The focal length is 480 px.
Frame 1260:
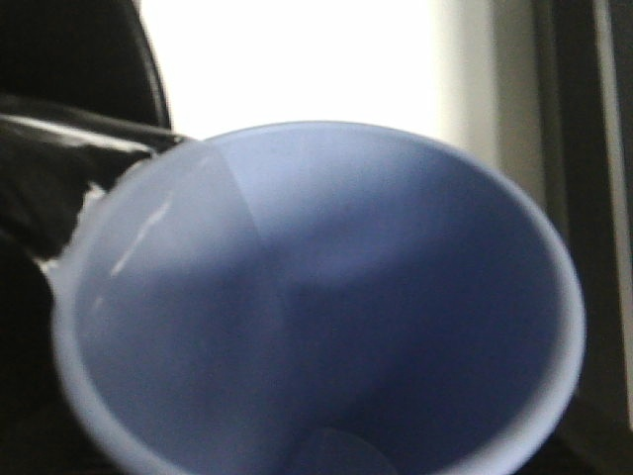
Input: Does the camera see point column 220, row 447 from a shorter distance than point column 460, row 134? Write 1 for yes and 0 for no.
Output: 1
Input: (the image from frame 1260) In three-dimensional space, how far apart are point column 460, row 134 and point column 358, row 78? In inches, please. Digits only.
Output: 3.4
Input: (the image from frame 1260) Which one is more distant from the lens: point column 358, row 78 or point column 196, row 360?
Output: point column 358, row 78
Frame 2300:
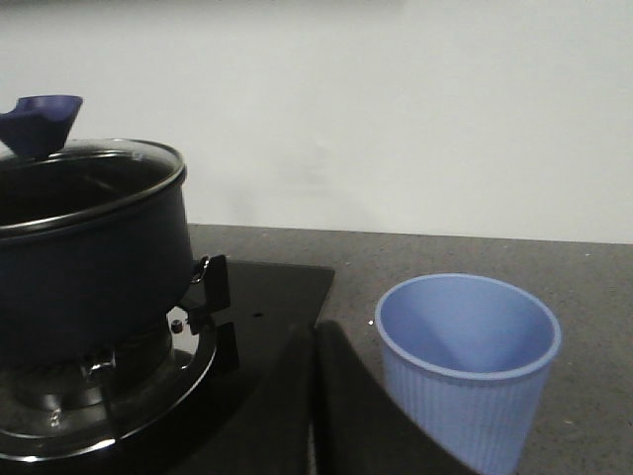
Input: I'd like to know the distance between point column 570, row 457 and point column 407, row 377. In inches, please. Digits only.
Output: 5.4
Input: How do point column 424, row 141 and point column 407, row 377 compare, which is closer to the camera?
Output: point column 407, row 377
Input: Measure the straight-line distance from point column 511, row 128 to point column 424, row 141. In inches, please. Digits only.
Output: 3.4
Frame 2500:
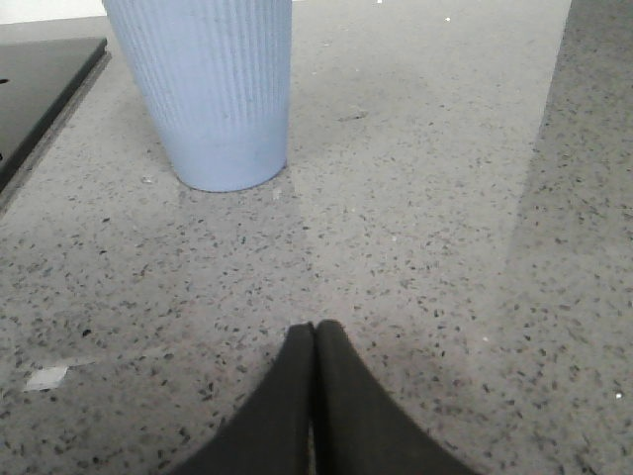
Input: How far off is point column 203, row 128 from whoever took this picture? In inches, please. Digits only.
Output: 7.8
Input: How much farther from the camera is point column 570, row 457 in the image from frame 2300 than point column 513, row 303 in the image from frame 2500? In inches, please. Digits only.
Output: 4.3
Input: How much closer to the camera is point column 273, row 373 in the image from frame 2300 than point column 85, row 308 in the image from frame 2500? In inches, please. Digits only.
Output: 3.3
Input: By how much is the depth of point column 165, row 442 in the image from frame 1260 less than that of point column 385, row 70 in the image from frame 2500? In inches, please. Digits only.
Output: 10.9
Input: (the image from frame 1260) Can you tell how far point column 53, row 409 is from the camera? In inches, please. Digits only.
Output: 2.9
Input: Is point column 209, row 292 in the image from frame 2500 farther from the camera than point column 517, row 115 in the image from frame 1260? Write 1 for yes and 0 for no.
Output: 0
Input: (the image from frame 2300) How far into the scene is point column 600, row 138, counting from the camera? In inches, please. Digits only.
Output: 19.3
